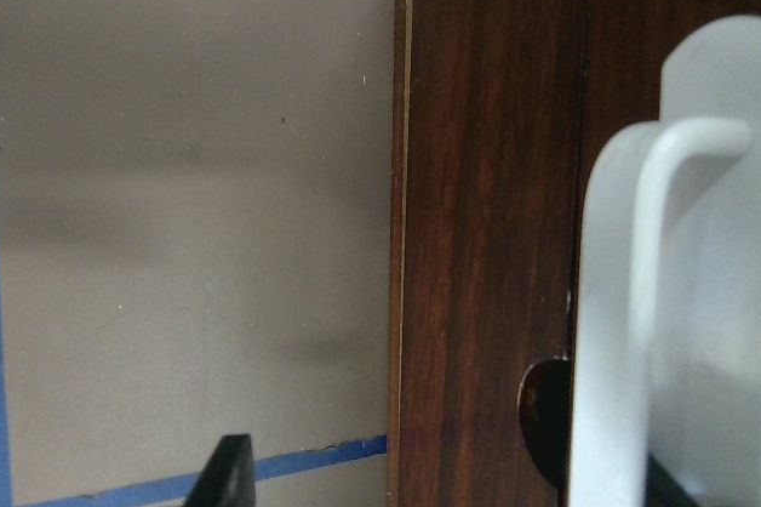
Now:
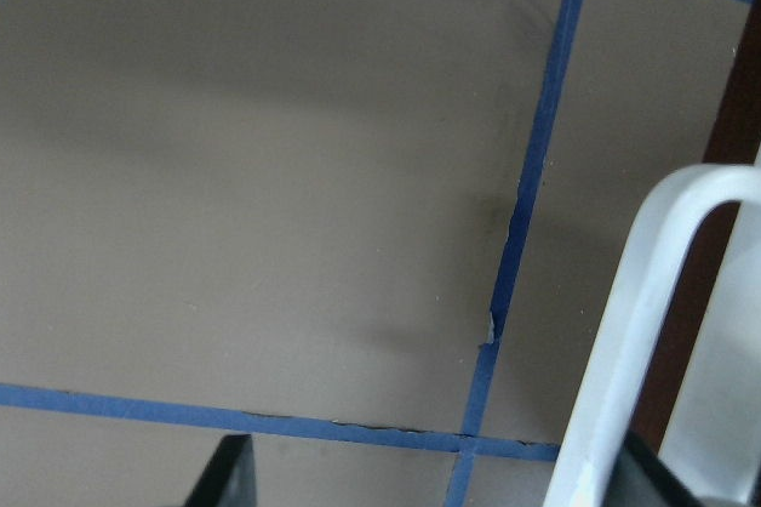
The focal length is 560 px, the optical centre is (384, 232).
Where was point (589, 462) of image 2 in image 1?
moved
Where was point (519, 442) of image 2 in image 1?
[83, 495]
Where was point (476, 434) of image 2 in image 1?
[11, 506]
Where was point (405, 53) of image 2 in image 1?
out of view
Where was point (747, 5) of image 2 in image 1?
out of view
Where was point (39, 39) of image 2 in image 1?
out of view
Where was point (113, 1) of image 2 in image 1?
out of view
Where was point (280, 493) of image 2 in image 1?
out of view
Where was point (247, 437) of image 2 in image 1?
on the gripper
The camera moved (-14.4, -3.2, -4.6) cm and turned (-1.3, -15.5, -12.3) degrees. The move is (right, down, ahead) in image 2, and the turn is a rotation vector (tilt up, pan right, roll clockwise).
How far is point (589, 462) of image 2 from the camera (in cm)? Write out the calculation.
In image 1: it moved, so can't triangulate
Estimated depth ≈ 14.0 cm
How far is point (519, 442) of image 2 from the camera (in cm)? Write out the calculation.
In image 1: (83, 495)
Lens distortion: small
Without the rotation = (83, 495) rotated by (1.3, 15.5, 12.3) degrees = (217, 406)
Disparity in x = 217 - 519 = -302 px
Pixels from centre = 217 - 384 = -167 px
Depth = (focal length * move right - pixels from centre * move ahead) / disparity = (560 * (-14.4) - (-167) * (-4.6)) / (-302) = (-8064 - 768.2) / (-302) = -8832.2 / (-302) = 29.2 cm
